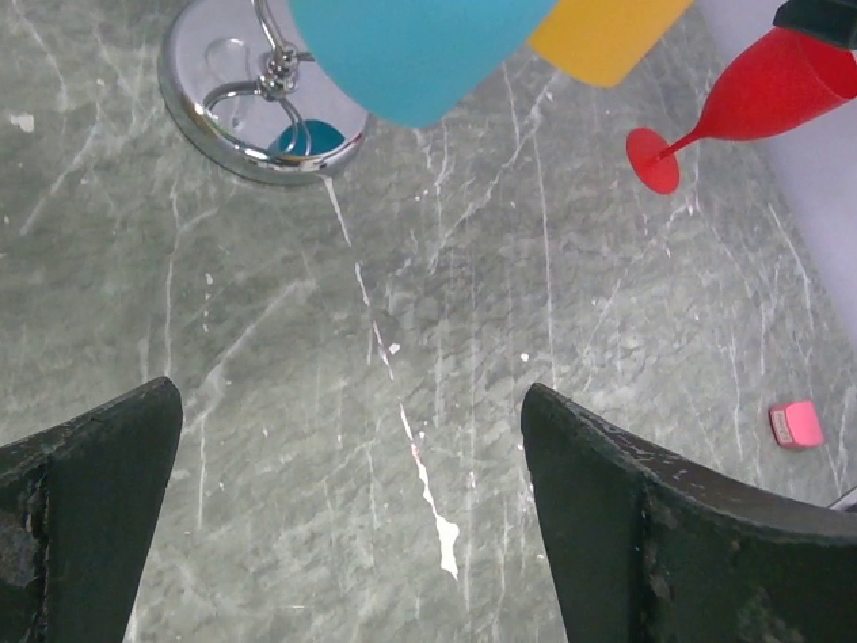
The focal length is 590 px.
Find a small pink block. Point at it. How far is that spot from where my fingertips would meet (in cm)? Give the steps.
Where the fingertips would meet: at (348, 390), depth ≈ 14.9 cm
Small pink block: at (795, 422), depth ≈ 54.4 cm
Forward = object depth - fingertip depth = 54.4 - 14.9 = 39.5 cm
Right of the fingertips ≈ 40.3 cm
Down from the fingertips ≈ 7.8 cm
Total distance = √(forward² + right² + down²) = √(39.5² + 40.3² + 7.8²) = 57.0 cm
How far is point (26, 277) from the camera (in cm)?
30.8
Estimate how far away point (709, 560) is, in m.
0.066
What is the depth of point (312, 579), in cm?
32.9
